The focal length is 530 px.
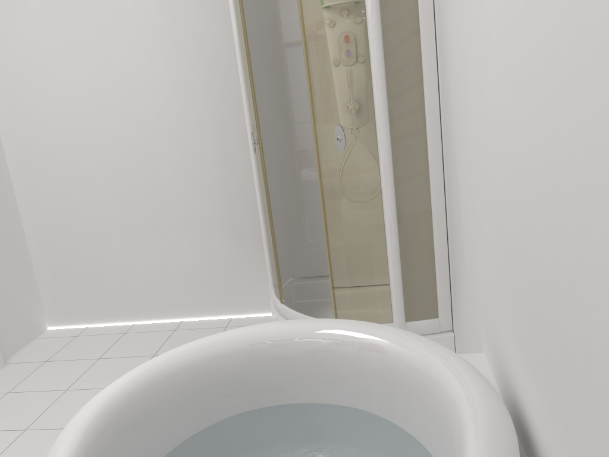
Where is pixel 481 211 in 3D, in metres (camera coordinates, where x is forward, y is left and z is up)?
(1.41, -0.47, 0.05)

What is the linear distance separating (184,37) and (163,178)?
0.83 metres

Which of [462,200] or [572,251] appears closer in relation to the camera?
[572,251]

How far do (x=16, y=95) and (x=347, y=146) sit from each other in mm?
2246

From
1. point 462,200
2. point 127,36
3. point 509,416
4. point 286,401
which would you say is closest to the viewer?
point 509,416

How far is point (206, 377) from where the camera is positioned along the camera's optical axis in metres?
1.47

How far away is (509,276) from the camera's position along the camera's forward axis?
45.0 inches

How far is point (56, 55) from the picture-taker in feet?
10.2

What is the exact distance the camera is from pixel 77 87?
314 cm

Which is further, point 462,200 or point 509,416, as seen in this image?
point 462,200

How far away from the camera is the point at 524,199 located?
0.98 m

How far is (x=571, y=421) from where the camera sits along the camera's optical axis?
2.67 feet

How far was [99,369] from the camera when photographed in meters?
2.89

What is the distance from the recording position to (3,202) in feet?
10.7

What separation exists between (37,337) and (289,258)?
1758 millimetres

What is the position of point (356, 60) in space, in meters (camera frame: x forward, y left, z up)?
(2.05, -0.20, 0.65)

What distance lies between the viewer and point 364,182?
7.10 ft

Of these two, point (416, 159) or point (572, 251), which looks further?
point (416, 159)

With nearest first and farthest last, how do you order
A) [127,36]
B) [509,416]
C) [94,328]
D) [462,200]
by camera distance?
[509,416] → [462,200] → [127,36] → [94,328]

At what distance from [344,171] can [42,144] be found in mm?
2106

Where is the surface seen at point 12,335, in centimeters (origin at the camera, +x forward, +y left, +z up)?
(323, 179, -66)

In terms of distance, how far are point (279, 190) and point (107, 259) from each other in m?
1.23

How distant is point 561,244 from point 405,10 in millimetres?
1470
